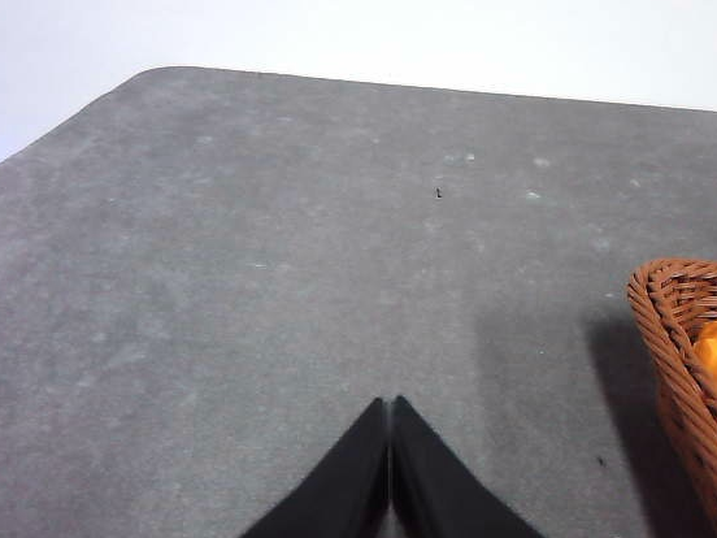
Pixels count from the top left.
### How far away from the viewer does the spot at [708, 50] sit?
approx. 26.3 inches

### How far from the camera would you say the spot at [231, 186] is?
approx. 18.8 inches

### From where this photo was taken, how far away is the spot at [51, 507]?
approx. 9.4 inches

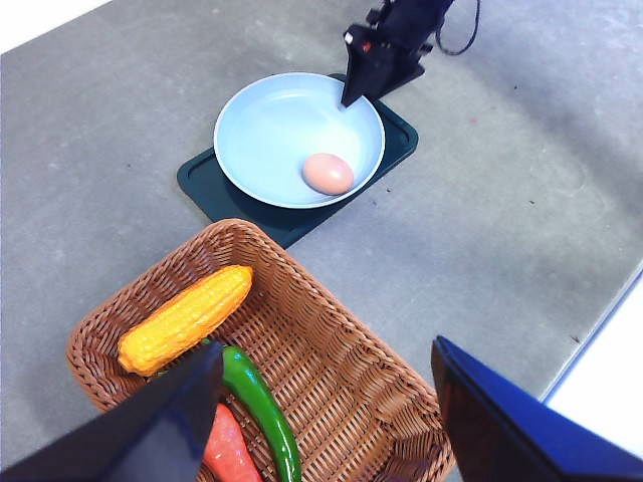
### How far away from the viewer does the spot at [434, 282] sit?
approx. 19.3 inches

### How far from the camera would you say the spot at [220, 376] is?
approx. 4.7 inches

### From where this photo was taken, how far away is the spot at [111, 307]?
approx. 15.8 inches

